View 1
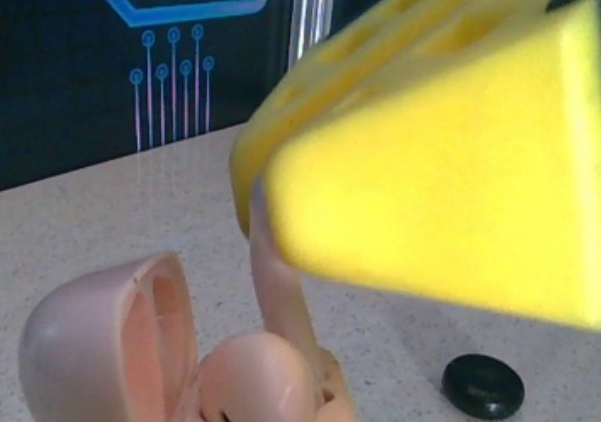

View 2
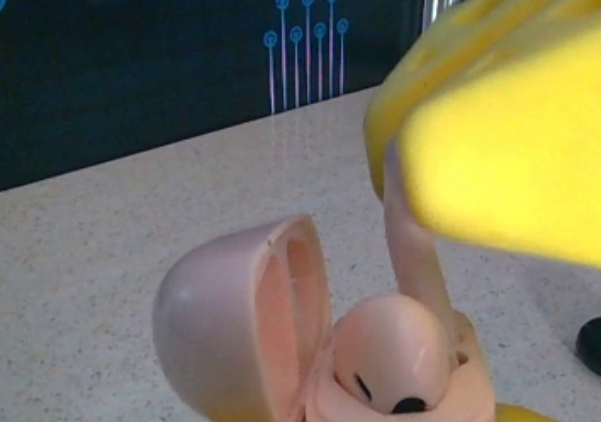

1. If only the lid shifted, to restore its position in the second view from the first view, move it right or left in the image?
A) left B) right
B)
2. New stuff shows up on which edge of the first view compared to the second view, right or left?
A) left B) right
B)
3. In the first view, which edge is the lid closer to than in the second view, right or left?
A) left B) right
A)
